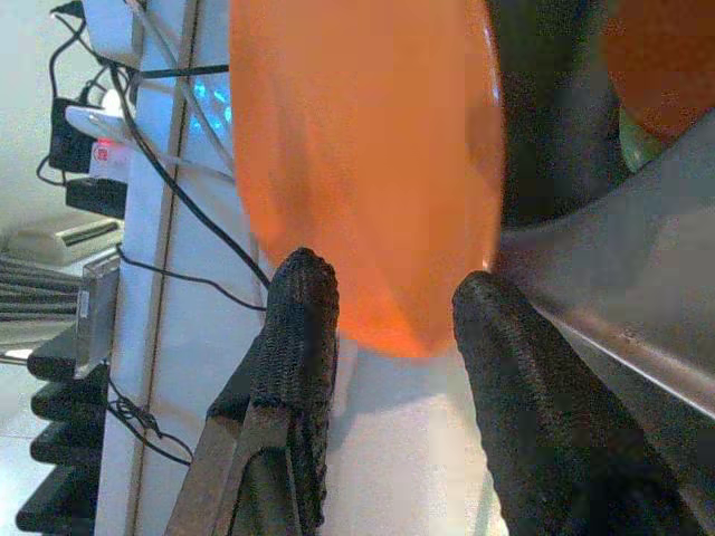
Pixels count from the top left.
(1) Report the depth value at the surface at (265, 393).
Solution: About 6.4 cm from the camera.
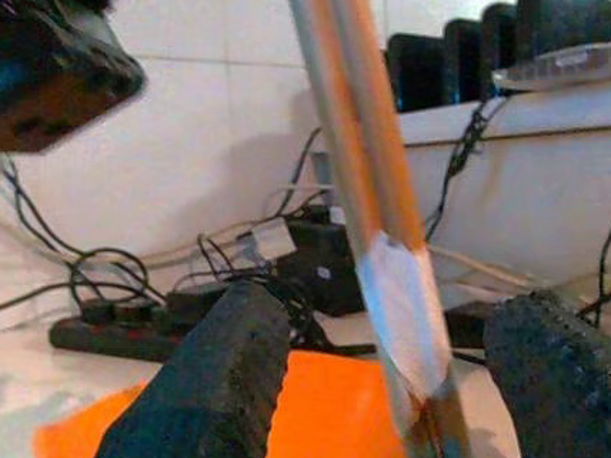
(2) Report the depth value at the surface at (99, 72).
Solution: About 12.5 cm from the camera.
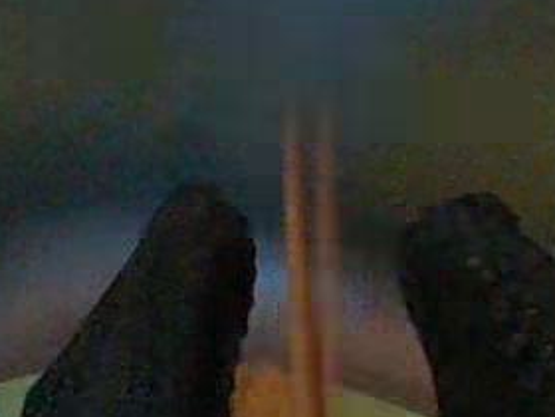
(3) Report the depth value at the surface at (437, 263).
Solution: About 8.9 cm from the camera.
